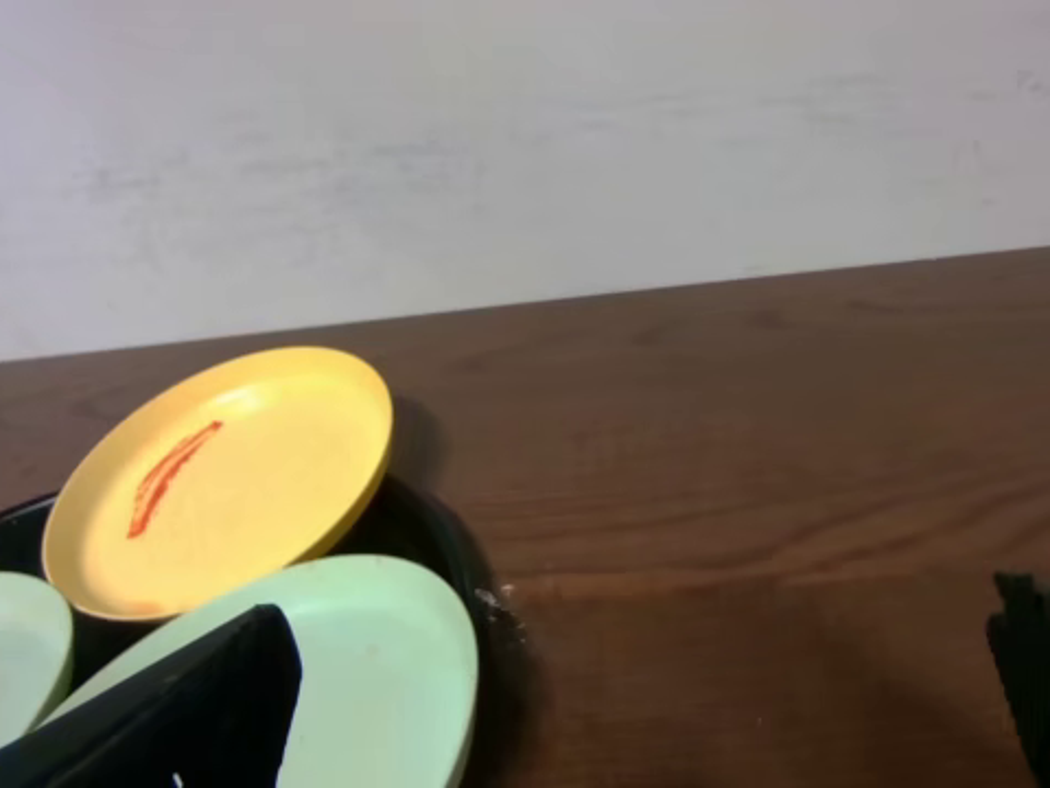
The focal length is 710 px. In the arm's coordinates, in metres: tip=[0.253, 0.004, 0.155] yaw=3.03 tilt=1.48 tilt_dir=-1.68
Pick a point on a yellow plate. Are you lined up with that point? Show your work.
Yellow plate: pixel (219, 476)
Going straight down, the gripper lands: below the picture
Gap right in the picture: about -0.246 m
Gap up in the picture: about 0.255 m
Picture right, in the arm's axes = (cos(yaw), sin(yaw)) = (cos(3.03), sin(3.03)) = (-0.994, 0.111)
Picture up, in the arm's axes = (-sin(yaw), cos(yaw)) = (-0.111, -0.994)
Move = gap right * picture right + gap up * picture up = -0.246 * (-0.994, 0.111) + 0.255 * (-0.111, -0.994) = (0.216, -0.281) m
Target = tip + move = (0.253, 0.004) + (0.216, -0.281) = (0.469, -0.277) m
Distance to move = sqrt(0.216^2 + (-0.281)^2) = 0.354 m
Lined up (within 0.02 m)? 0.354 >= 0.02, so no
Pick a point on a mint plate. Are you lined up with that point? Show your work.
Mint plate: pixel (359, 644)
Going straight down, the gripper lands: below the picture
Gap right in the picture: about -0.128 m
Gap up in the picture: about 0.138 m
Picture right, in the arm's axes = (cos(yaw), sin(yaw)) = (cos(3.03), sin(3.03)) = (-0.994, 0.111)
Picture up, in the arm's axes = (-sin(yaw), cos(yaw)) = (-0.111, -0.994)
Move = gap right * picture right + gap up * picture up = -0.128 * (-0.994, 0.111) + 0.138 * (-0.111, -0.994) = (0.112, -0.151) m
Target = tip + move = (0.253, 0.004) + (0.112, -0.151) = (0.365, -0.147) m
Distance to move = sqrt(0.112^2 + (-0.151)^2) = 0.188 m
Lined up (within 0.02 m)? 0.188 >= 0.02, so no
